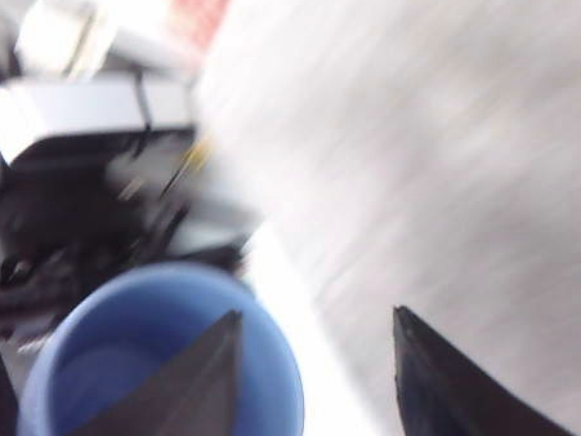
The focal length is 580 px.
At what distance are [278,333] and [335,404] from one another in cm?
25.9

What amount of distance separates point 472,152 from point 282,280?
21.3 centimetres

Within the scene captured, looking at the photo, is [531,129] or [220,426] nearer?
[220,426]

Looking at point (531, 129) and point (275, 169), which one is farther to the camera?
point (275, 169)

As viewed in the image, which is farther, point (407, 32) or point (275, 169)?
point (275, 169)

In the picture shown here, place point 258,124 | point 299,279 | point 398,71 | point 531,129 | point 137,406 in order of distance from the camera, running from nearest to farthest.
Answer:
point 137,406, point 531,129, point 398,71, point 299,279, point 258,124

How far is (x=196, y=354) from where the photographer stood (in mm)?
104

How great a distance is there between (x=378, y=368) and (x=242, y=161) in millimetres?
330

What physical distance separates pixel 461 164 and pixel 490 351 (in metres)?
0.112

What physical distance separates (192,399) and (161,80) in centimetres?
24.4

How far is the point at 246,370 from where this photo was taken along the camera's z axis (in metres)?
0.158

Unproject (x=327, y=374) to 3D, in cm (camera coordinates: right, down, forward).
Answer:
(2.6, 10.9, 41.0)

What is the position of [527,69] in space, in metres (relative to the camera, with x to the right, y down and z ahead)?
(0.134, -0.084, 0.321)

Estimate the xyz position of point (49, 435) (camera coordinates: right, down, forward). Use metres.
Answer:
(-0.049, 0.044, 0.124)

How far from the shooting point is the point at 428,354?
0.335ft

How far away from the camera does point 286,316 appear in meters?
0.478

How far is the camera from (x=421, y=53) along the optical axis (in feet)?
1.343

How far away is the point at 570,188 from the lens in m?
0.280

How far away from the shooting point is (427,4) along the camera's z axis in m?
0.418

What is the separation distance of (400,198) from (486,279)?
97mm

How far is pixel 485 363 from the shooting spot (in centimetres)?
29.9

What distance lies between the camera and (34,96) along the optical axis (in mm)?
272

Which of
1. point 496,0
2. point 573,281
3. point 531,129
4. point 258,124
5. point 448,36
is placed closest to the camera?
point 573,281
